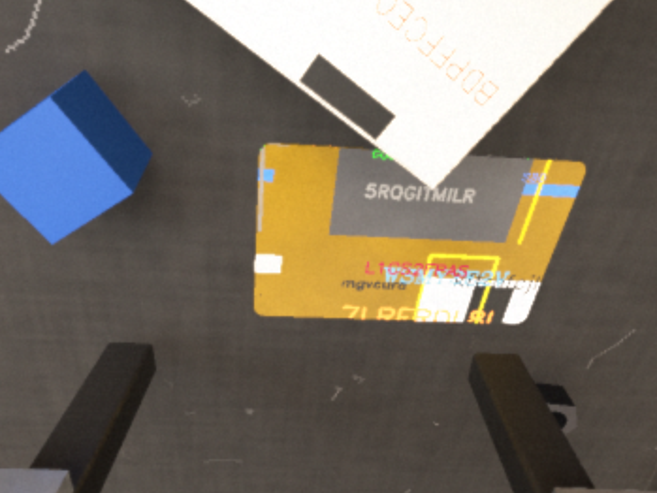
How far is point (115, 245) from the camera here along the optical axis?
14.2 centimetres

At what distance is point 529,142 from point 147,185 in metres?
0.099

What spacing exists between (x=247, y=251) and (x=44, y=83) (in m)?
0.064

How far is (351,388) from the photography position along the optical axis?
0.178 m

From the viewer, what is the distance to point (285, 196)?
0.454 feet

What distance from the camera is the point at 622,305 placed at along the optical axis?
0.170 m

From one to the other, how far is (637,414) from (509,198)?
0.115 metres

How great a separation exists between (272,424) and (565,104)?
13.6 cm

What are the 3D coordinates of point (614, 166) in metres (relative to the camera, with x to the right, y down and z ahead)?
(0.075, -0.021, 0.144)

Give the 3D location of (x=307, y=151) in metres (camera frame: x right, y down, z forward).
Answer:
(-0.006, -0.024, 0.133)

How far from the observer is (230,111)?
4.99 inches

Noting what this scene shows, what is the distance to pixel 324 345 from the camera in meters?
0.167

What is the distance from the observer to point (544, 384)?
184 millimetres

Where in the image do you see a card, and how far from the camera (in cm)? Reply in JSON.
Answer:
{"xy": [405, 234], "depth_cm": 14.8}

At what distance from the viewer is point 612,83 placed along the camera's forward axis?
0.133 m

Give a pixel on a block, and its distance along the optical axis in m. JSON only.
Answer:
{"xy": [64, 159], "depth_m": 0.105}
